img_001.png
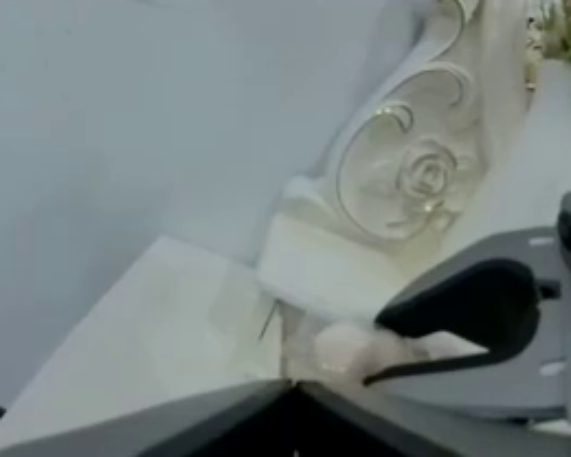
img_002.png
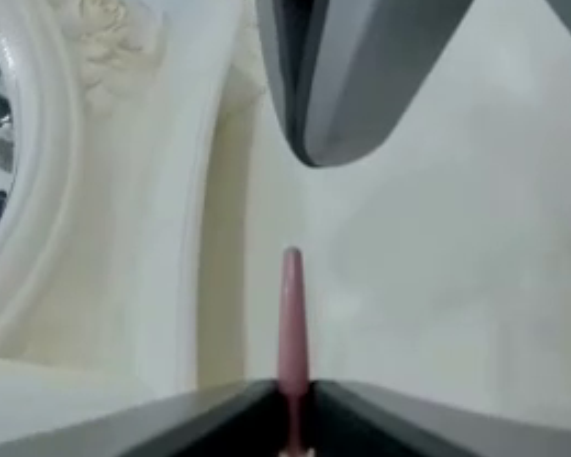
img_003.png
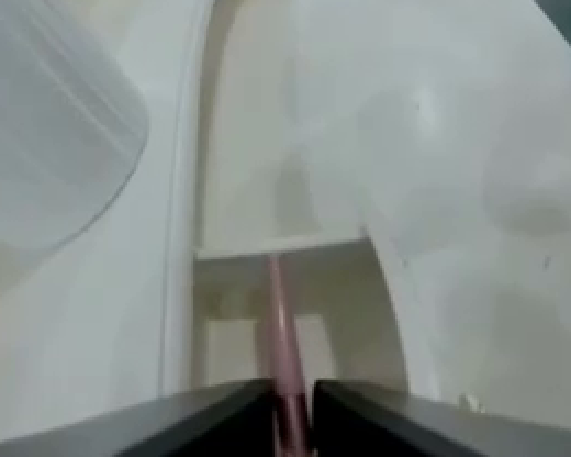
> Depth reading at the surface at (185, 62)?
I'd say 164 mm.
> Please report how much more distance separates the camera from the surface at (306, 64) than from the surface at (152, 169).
138 mm farther.
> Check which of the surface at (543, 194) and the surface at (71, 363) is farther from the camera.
Looks like the surface at (543, 194).
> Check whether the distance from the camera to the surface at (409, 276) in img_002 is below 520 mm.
yes
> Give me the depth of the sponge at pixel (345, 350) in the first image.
About 171 mm from the camera.
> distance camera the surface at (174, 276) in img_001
Its depth is about 329 mm.
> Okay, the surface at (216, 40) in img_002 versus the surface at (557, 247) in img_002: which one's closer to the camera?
Should be the surface at (557, 247) in img_002.
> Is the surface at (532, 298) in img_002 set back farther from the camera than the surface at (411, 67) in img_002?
yes
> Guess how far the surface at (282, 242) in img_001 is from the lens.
Maybe 286 mm.
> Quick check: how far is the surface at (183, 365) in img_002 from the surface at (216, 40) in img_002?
About 310 mm, straight-line.
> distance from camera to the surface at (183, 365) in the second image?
Around 187 mm.
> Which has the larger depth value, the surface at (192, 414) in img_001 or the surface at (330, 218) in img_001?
The surface at (330, 218) in img_001, it's more distant.
